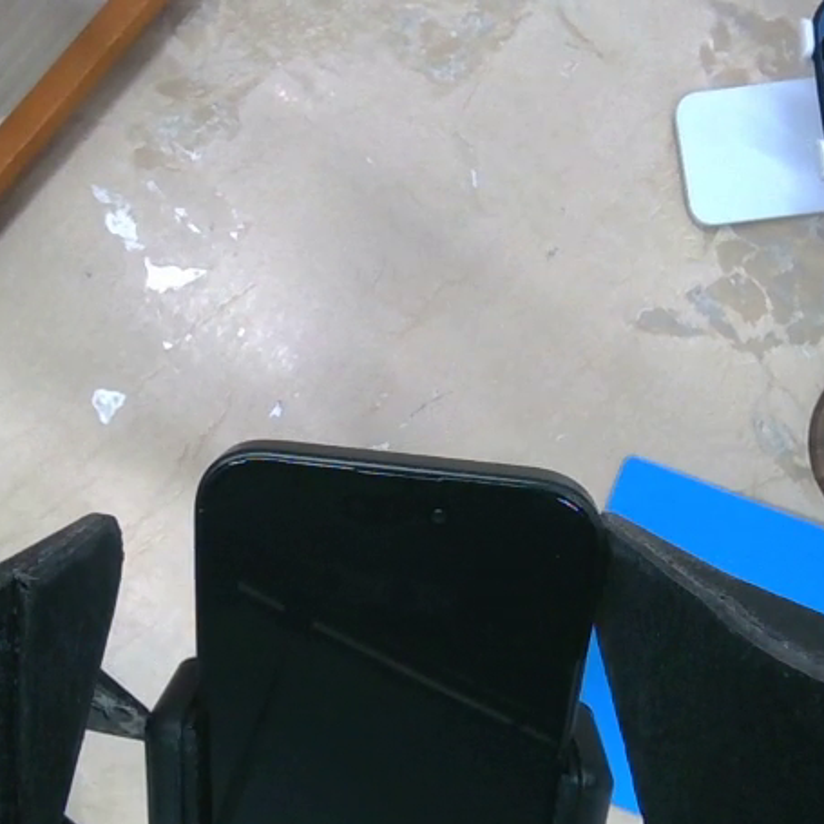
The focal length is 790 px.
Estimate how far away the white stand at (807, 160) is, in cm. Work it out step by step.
Actual size: about 6.4 cm
Edges: (798, 81), (814, 212)
Apparent size = sqrt((814 - 798)^2 + (212 - 81)^2) = 132 px
Depth = focal length * actual size / apparent size = 790 * 6.4 / 132 = 38.3 cm
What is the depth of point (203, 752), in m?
0.15
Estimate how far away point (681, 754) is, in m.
0.10
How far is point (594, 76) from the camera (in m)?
0.39
